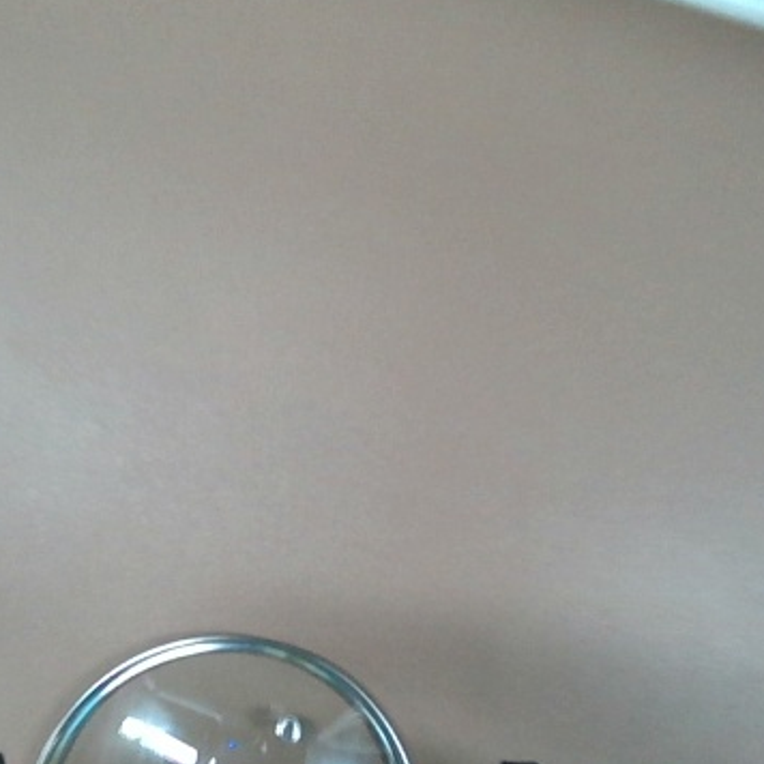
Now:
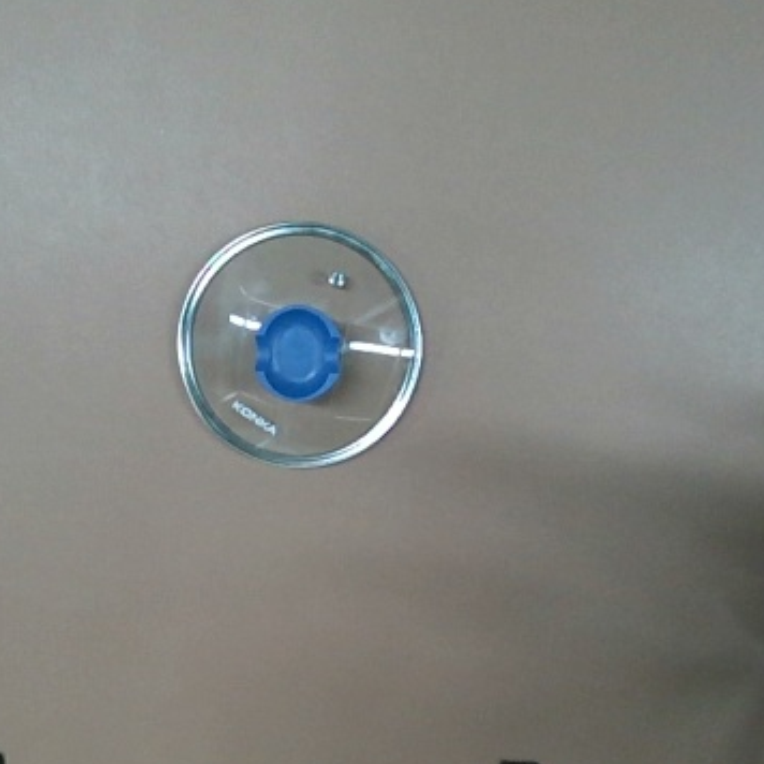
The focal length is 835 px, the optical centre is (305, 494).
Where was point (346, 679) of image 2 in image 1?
out of view
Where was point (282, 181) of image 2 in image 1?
[207, 566]
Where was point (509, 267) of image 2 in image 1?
[551, 702]
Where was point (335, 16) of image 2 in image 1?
[295, 342]
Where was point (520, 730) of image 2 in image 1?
out of view
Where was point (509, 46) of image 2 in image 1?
[541, 392]
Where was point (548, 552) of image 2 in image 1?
out of view
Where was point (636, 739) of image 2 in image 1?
out of view
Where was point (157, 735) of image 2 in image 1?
out of view
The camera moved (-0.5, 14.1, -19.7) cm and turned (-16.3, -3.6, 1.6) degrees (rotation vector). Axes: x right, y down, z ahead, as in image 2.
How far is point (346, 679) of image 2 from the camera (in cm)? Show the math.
Match in image 1: out of view, so can't triangulate
Depth by eye ≈ 64.9 cm
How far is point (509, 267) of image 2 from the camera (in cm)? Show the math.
Match in image 1: (551, 702)
Lens distortion: small
Without the rotation = (551, 702) rotated by (16.3, 3.6, -1.6) degrees = (604, 454)
Shift in y = 454 - 267 = 187 px
Pixels from centre = 454 - 494 = -40 px
Depth = (focal length × move down - pixels from centre × move ahead) / shift = (835 × 14.1 - (-40) × (-19.7)) / 187 = (11773.5 - 788) / 187 = 10985.5 / 187 = 58.7 cm
